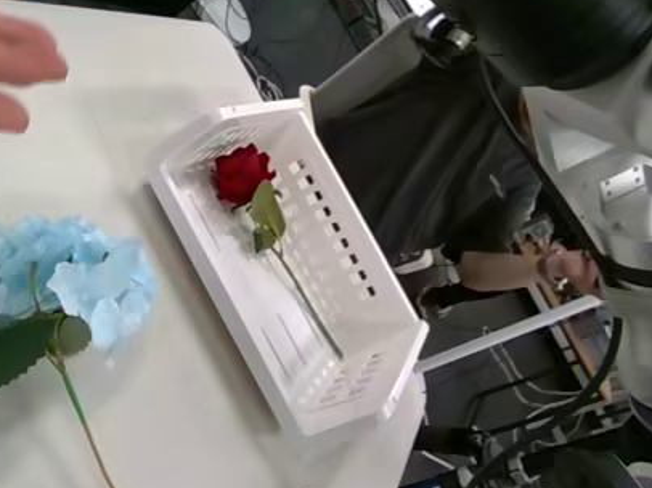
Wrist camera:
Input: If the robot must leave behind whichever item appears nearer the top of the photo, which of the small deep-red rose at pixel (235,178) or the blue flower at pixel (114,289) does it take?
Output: the blue flower
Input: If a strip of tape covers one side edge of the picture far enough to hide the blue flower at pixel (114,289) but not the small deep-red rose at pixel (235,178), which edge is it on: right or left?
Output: left
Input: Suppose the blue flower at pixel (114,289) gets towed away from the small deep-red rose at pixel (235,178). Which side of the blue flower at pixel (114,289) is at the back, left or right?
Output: right
